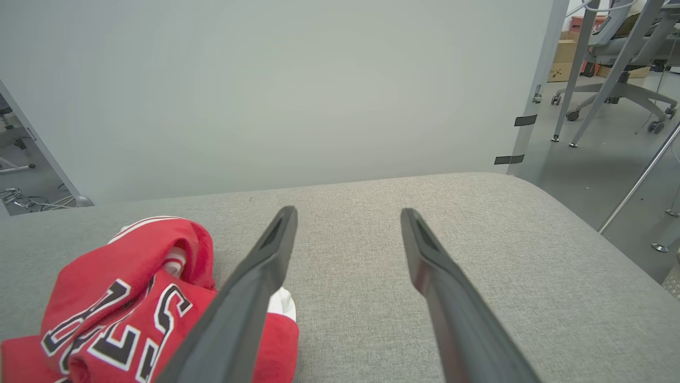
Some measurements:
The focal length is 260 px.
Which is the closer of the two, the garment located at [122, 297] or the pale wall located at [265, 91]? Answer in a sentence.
It's the garment.
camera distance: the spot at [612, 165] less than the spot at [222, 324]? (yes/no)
no
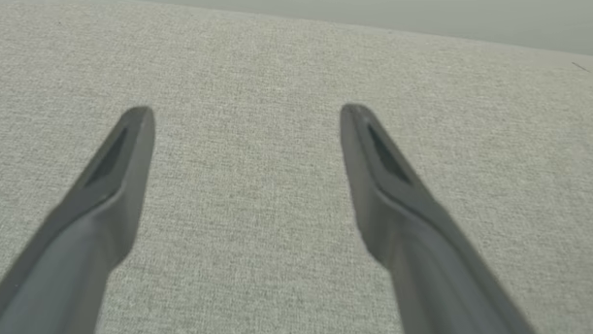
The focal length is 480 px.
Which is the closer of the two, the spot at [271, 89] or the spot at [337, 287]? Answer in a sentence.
It's the spot at [337, 287].
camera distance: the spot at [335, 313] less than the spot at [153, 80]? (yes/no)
yes
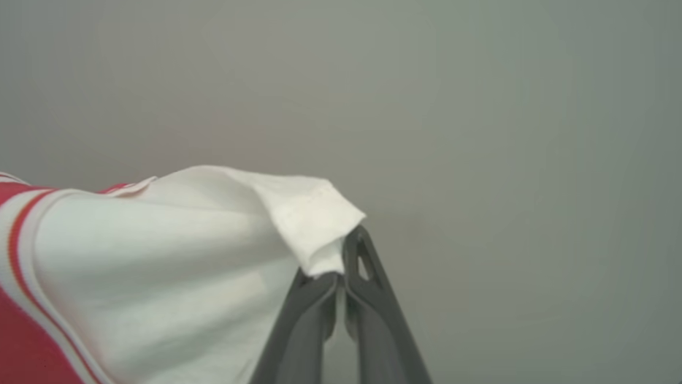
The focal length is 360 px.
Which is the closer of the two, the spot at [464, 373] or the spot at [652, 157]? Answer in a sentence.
It's the spot at [652, 157].
